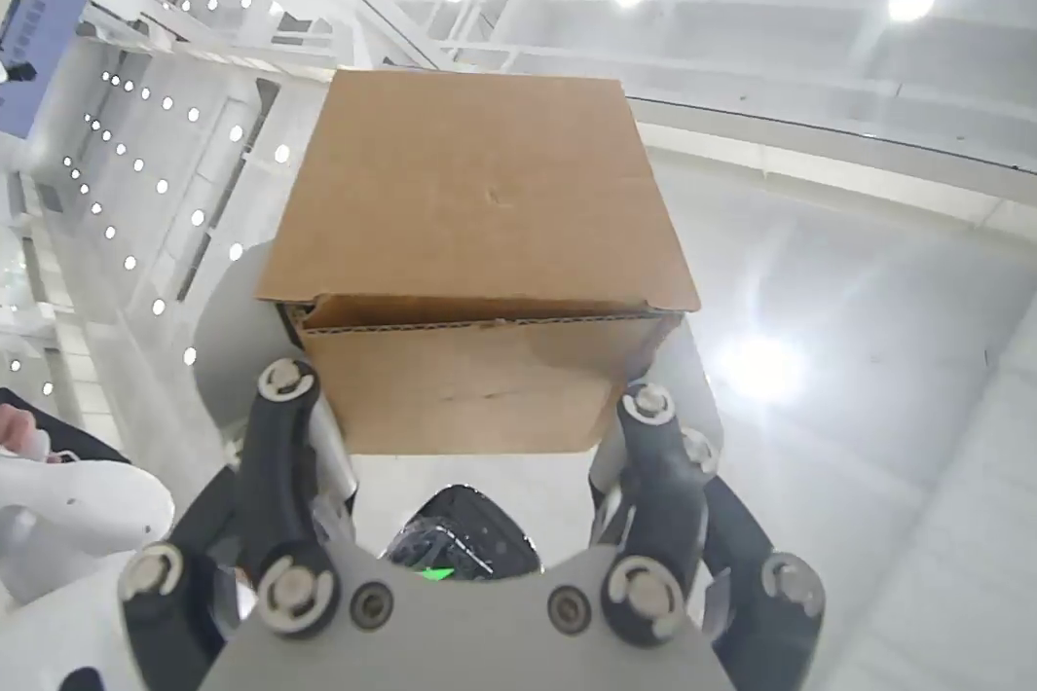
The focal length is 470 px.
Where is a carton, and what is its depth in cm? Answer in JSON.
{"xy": [471, 269], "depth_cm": 9.1}
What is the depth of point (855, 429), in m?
3.79
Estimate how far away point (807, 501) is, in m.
3.59
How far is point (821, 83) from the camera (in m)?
4.54
